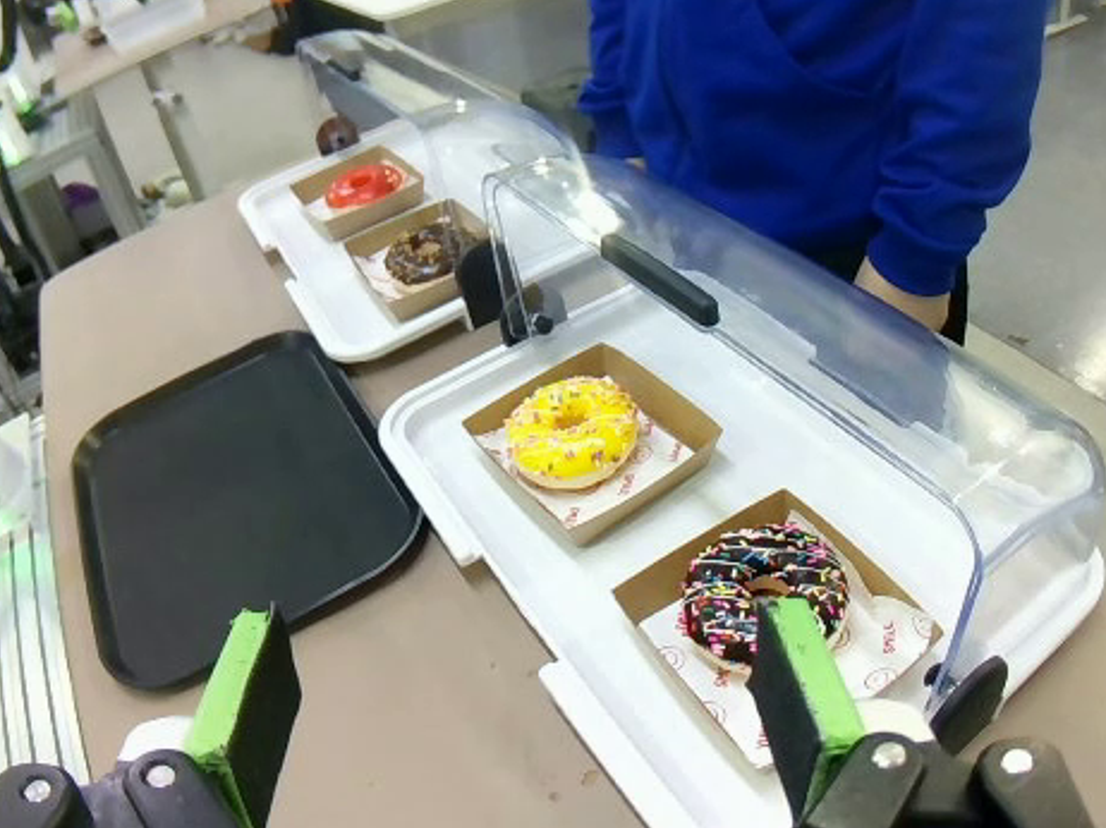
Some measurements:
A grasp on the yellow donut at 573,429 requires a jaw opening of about 4 inches.
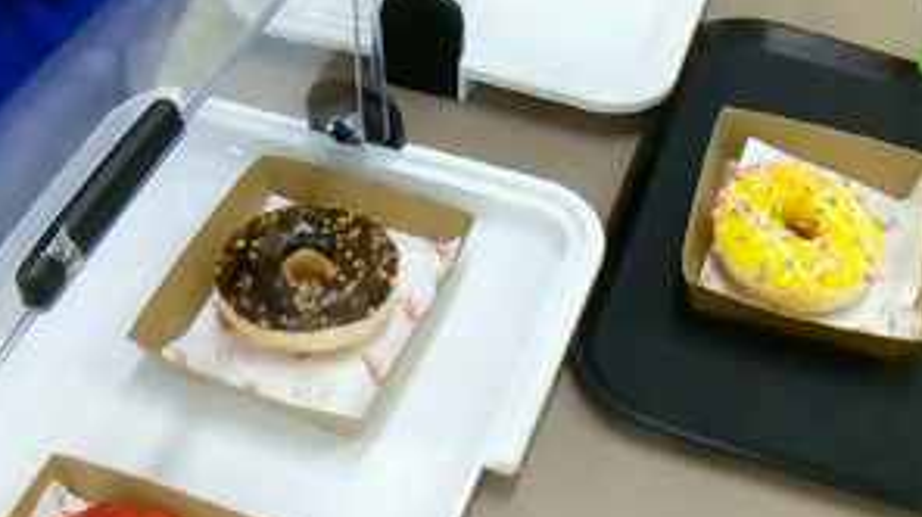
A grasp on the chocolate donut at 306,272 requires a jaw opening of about 4 inches.
